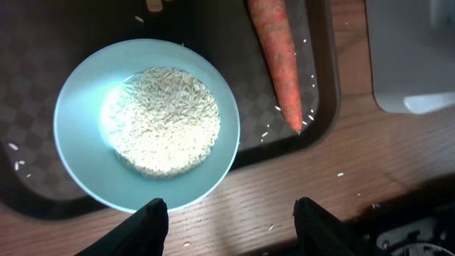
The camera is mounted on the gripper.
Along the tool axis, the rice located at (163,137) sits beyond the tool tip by 0.094m.
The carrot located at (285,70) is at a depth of 0.190m.
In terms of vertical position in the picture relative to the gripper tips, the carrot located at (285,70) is further up.
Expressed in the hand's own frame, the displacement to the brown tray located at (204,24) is 0.020m left, 0.065m up and 0.139m forward.
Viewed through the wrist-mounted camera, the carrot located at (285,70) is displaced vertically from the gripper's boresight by 0.031m up.
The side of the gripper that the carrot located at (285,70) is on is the right.
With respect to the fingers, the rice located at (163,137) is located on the left.
